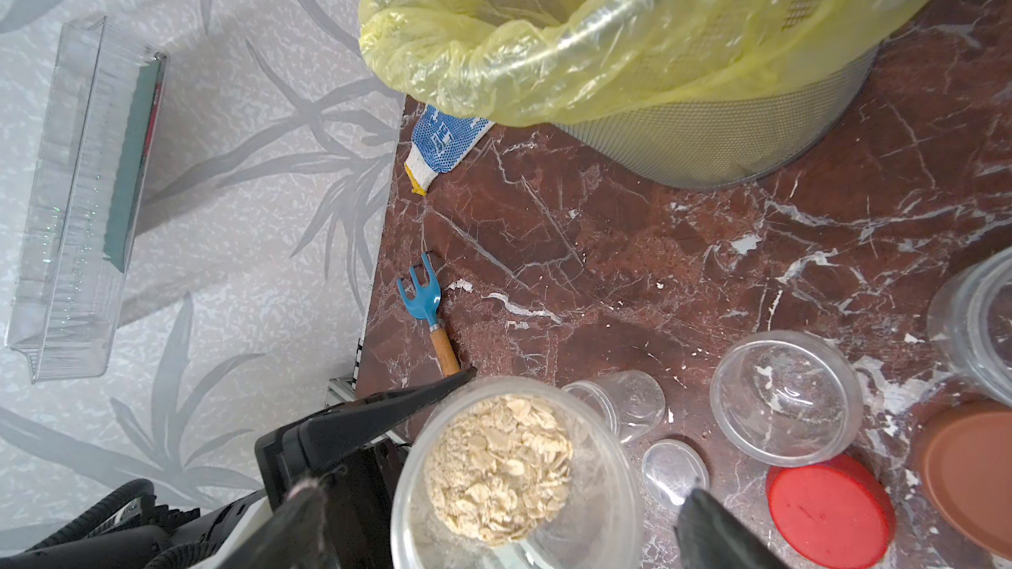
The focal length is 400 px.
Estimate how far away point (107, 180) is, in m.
0.486
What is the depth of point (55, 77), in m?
0.452
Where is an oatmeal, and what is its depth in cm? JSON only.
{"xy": [499, 468], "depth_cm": 15.5}
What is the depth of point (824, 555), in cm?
27.4
